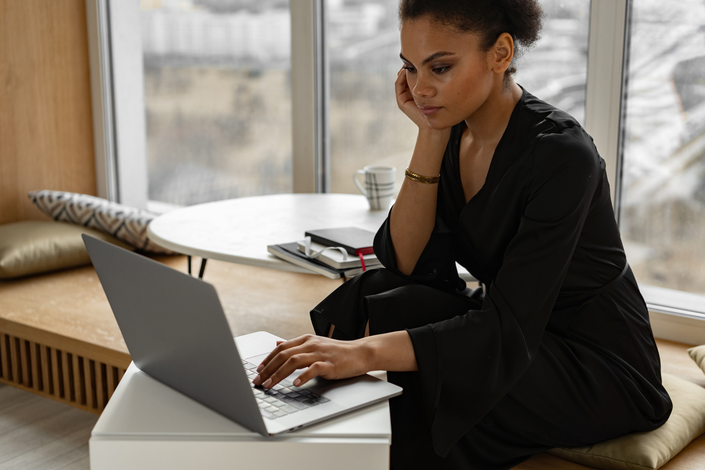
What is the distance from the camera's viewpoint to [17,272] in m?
2.31

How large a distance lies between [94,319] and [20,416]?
33 centimetres

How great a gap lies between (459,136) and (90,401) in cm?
129

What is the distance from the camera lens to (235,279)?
249 centimetres

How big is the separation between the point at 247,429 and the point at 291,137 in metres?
2.05

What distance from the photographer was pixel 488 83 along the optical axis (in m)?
1.07

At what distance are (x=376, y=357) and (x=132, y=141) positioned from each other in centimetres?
258

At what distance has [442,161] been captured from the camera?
1.28 meters

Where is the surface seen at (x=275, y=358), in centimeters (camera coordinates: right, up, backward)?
(-10, -16, -82)

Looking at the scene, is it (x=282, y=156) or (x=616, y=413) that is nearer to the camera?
(x=616, y=413)

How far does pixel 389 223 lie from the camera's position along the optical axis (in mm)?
1266

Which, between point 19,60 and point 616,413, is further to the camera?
point 19,60

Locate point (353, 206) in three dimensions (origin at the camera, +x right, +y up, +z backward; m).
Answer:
(0.00, 0.09, -2.03)

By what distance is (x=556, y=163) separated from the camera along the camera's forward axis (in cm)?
98

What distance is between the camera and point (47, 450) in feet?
5.30

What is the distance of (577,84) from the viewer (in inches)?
77.7

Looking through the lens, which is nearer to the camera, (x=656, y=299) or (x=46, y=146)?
(x=656, y=299)

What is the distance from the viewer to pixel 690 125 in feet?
5.90

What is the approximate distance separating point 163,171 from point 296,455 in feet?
8.48

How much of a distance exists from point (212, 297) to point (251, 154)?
2178 mm

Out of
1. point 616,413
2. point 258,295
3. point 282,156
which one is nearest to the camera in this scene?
point 616,413

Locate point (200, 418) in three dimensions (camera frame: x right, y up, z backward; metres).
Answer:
(-0.18, -0.21, -0.76)

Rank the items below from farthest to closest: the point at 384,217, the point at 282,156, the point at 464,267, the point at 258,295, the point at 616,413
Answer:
the point at 282,156 → the point at 258,295 → the point at 384,217 → the point at 464,267 → the point at 616,413
